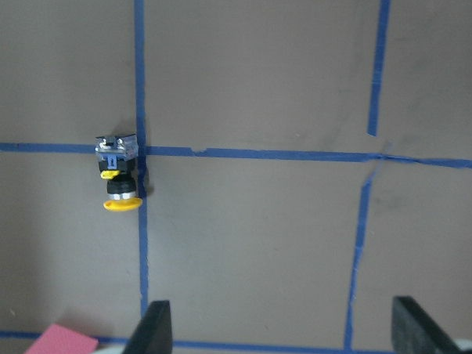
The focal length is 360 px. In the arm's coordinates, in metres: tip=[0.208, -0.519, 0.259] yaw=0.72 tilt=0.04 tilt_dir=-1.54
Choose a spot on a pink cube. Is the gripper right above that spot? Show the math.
Pink cube: at (59, 344)
Going straight down, the gripper lands at: (269, 199)
Gap right in the picture ≈ -0.244 m
Gap up in the picture ≈ -0.163 m
Picture right, in the arm's axes = (cos(yaw), sin(yaw)) = (cos(0.72), sin(0.72)) = (0.752, 0.659)
Picture up, in the arm's axes = (-sin(yaw), cos(yaw)) = (-0.659, 0.752)
Move = gap right * picture right + gap up * picture up = -0.244 * (0.752, 0.659) + (-0.163) * (-0.659, 0.752) = (-0.076, -0.283) m
Target = tip + move = (0.208, -0.519) + (-0.076, -0.283) = (0.132, -0.802) m
Distance to move = sqrt((-0.076)^2 + (-0.283)^2) = 0.293 m
Lined up (within 0.02 m)? 0.293 >= 0.02, so no
